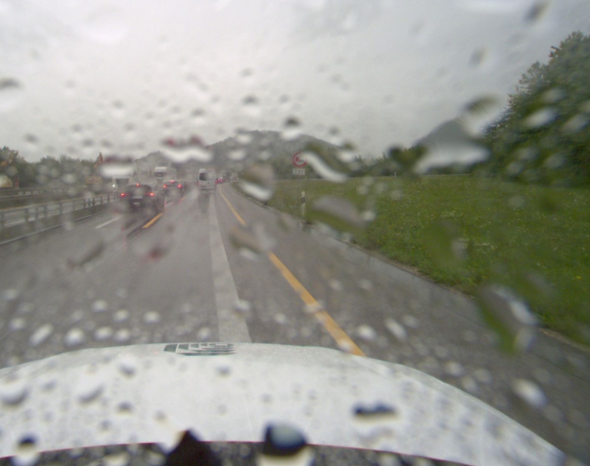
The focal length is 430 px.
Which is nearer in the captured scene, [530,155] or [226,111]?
[226,111]

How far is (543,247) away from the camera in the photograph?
10.8 m

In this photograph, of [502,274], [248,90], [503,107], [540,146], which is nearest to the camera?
[502,274]

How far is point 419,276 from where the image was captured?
7.60 meters

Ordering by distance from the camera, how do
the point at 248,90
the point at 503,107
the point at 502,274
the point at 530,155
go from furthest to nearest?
the point at 503,107 → the point at 530,155 → the point at 248,90 → the point at 502,274

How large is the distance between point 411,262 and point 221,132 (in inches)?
549

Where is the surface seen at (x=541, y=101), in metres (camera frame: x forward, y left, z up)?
(42.18, -20.41, 11.53)

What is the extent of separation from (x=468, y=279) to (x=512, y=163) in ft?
134

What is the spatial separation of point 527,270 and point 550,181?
32356mm

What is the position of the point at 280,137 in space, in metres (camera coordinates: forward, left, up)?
(20.50, 0.80, 4.51)

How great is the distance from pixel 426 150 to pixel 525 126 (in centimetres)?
3899

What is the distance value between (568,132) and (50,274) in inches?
1403

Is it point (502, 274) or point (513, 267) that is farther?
point (513, 267)

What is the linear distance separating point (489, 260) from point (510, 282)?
1.36m

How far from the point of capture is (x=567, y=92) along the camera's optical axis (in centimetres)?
3468

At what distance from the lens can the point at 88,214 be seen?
55.6ft

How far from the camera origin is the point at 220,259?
835 centimetres

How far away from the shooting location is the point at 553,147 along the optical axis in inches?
1454

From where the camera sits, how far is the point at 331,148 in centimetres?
2056

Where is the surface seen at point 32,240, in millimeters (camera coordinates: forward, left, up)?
(11226, 7555, -288)

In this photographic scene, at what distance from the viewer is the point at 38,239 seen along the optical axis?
12.5m

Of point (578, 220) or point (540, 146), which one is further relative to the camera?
point (540, 146)

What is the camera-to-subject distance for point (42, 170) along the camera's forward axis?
1242cm
